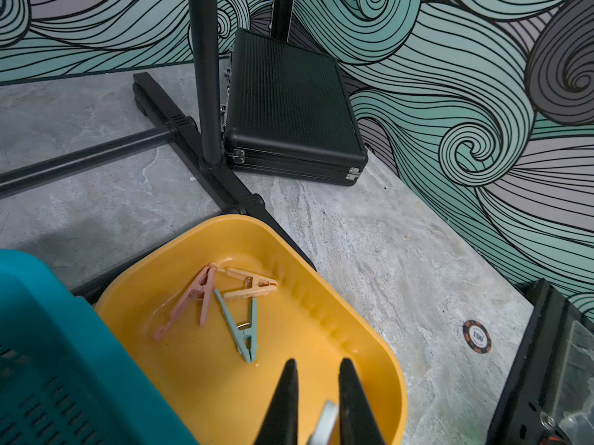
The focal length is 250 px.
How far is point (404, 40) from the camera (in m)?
0.432
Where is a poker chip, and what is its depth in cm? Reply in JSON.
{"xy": [477, 339], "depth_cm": 33.8}
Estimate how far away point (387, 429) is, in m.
0.205
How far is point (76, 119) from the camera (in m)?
0.347
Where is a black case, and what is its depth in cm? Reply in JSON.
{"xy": [292, 133], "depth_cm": 35.4}
